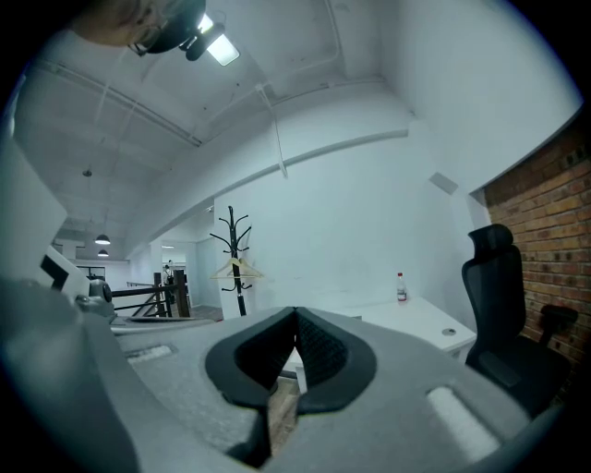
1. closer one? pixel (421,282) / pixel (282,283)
Pixel (421,282)
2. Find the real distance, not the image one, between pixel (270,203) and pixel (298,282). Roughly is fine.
0.8 m
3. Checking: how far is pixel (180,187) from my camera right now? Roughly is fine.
2.1 m
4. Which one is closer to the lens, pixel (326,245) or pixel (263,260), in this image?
Pixel (326,245)
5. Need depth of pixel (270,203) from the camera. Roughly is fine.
1.4 m
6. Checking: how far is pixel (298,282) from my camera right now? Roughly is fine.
1.2 m
